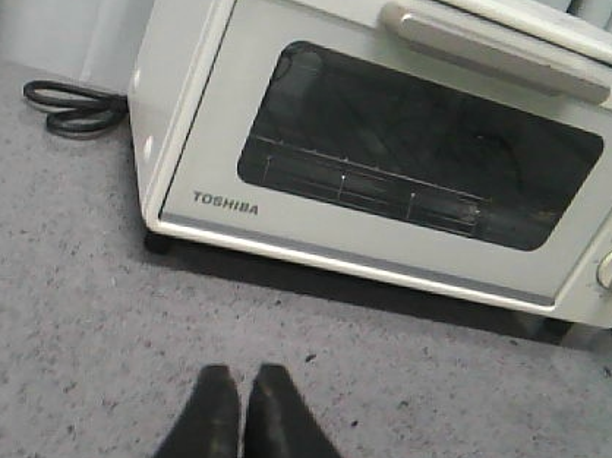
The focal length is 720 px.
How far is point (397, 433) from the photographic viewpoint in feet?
1.274

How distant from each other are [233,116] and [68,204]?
0.449 ft

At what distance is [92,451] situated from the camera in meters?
0.295

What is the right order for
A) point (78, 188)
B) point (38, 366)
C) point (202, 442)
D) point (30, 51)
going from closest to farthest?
point (202, 442) < point (38, 366) < point (78, 188) < point (30, 51)

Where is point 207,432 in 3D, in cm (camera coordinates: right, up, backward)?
(-1.2, -2.5, -8.8)

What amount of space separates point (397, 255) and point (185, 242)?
13.6 cm

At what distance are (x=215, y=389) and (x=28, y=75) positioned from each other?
0.569m

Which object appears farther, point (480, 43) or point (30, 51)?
point (30, 51)

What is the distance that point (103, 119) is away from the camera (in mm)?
569

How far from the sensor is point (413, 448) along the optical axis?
0.385 m

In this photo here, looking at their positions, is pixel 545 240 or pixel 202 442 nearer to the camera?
pixel 202 442

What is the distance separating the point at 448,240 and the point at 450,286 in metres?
0.033

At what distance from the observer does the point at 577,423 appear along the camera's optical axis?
0.471 meters

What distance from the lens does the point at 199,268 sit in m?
0.446

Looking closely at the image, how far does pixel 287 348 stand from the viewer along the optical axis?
0.412 metres

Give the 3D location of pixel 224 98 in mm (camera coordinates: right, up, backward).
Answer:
(-43, 69, -379)

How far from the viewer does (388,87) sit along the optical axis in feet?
1.313

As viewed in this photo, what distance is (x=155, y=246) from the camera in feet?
1.423

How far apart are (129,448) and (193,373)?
0.063 meters

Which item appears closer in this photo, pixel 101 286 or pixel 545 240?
pixel 101 286

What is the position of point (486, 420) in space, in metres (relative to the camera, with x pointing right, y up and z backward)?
(0.104, -0.111, -0.433)

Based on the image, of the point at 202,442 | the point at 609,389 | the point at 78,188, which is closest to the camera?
the point at 202,442

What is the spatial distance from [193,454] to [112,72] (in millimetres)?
601
